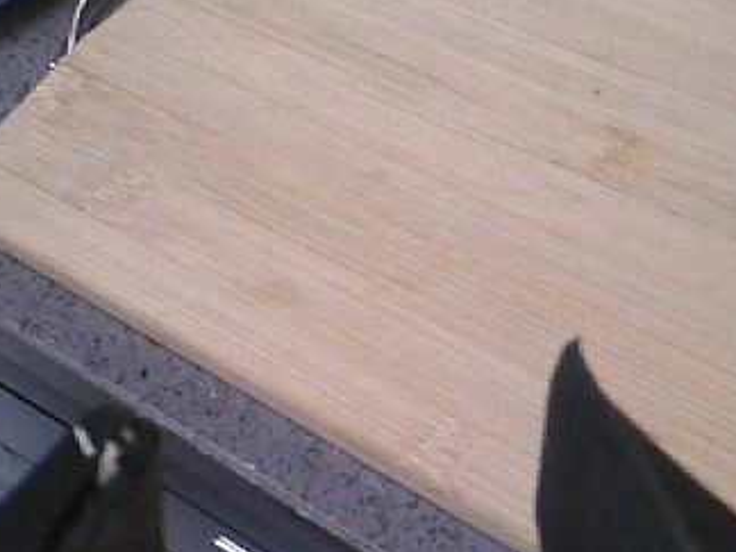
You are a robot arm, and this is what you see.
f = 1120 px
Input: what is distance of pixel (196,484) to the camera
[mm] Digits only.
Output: 375
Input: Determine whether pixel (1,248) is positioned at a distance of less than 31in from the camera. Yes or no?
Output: Yes.
